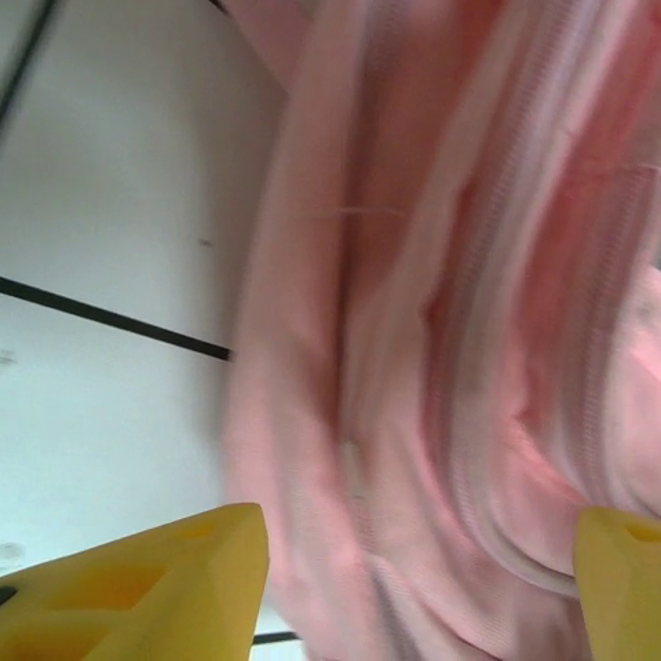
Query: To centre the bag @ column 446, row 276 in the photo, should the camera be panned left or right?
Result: Right
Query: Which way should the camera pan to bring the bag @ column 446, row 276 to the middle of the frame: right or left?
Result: Right
